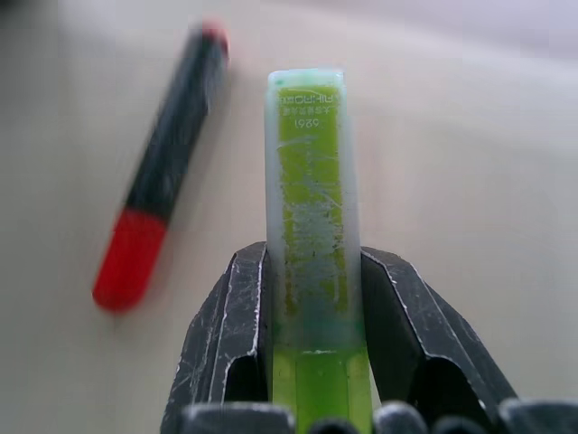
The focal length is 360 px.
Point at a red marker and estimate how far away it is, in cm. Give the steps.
Location: (129, 261)
Opposite edges: (141, 161), (182, 176)
Size in the image = √((182 - 141)² + (176 - 161)²) = 44 px
Physical size ≈ 1.6 cm
Depth = focal length · physical size / size in the image = 360 · 1.6 / 44 = 13.1 cm
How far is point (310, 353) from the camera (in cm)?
8.1
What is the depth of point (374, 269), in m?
0.081
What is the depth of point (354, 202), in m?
0.089
